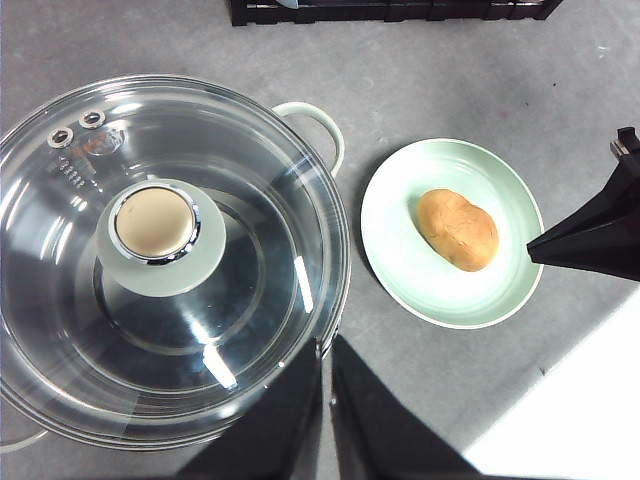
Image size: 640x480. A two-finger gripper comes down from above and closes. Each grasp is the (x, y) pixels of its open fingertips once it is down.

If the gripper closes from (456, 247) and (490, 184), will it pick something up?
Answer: No

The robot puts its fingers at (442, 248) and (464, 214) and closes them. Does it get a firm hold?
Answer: No

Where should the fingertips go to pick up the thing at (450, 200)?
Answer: [[423, 255], [474, 200]]

